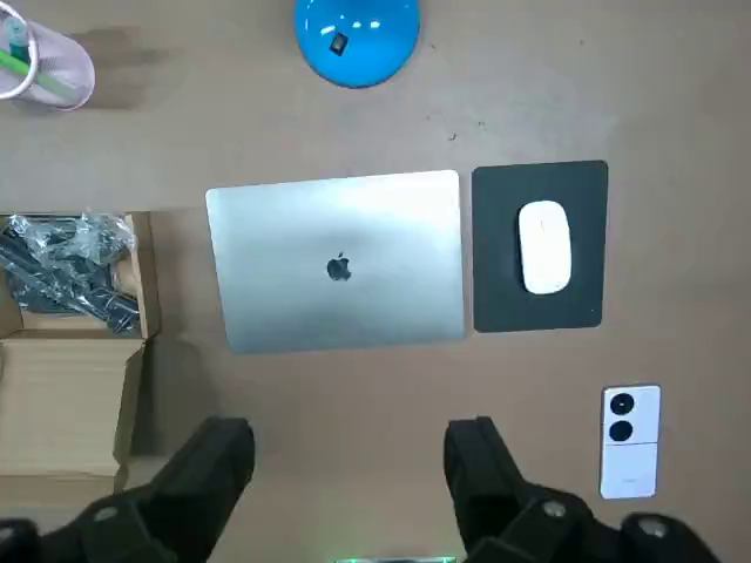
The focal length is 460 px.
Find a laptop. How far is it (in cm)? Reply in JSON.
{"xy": [338, 263], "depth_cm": 56.6}
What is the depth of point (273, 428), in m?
0.619
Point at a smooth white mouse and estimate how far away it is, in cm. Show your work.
Location: (545, 246)
Edges: (542, 200), (548, 293)
Span in pixels = sqrt((548 - 542)^2 + (293 - 200)^2) = 93 px
True span: about 11.2 cm
Depth = focal length * true span / span in pixels = 460 * 11.2 / 93 = 55.4 cm
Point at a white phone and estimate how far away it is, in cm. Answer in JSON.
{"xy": [630, 440], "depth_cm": 61.2}
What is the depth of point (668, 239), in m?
0.557
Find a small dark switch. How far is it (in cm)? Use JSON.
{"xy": [338, 45], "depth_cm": 48.2}
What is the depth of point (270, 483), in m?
0.637
